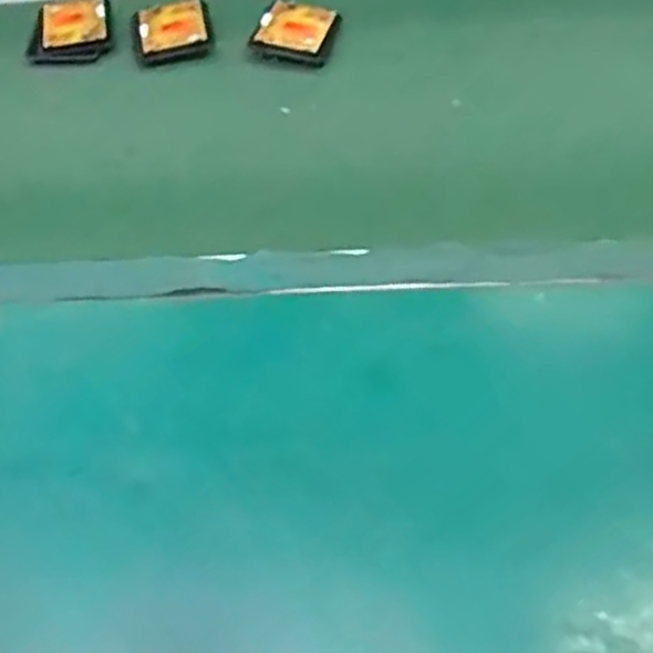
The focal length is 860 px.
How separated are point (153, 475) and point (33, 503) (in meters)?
0.09

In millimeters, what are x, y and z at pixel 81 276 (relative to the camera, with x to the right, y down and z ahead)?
(-208, -42, 713)

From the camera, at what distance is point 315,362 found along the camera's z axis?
2.193 feet

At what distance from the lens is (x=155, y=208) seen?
2.569ft

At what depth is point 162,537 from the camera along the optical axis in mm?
632

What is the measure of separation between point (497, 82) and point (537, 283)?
248mm

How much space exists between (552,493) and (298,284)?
0.798 feet

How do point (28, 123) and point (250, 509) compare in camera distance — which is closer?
point (250, 509)

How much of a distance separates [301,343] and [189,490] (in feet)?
0.46

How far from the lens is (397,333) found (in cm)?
67.8

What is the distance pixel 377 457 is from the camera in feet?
2.14

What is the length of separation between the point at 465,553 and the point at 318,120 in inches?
16.09

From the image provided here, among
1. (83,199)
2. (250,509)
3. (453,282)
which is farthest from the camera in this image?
(83,199)

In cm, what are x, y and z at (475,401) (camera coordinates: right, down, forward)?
(11.0, 5.4, 67.4)

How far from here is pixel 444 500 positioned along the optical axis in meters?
0.65

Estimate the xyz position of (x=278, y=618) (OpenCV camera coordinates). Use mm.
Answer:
(-36, 204, 639)

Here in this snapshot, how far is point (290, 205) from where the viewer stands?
77.8cm

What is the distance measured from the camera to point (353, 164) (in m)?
0.79

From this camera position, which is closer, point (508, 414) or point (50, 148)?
point (508, 414)

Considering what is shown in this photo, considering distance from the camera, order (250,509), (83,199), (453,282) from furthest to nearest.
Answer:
(83,199) → (453,282) → (250,509)

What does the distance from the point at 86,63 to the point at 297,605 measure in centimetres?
58.0

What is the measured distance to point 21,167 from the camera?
0.82 meters

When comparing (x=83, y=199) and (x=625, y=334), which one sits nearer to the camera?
(x=625, y=334)
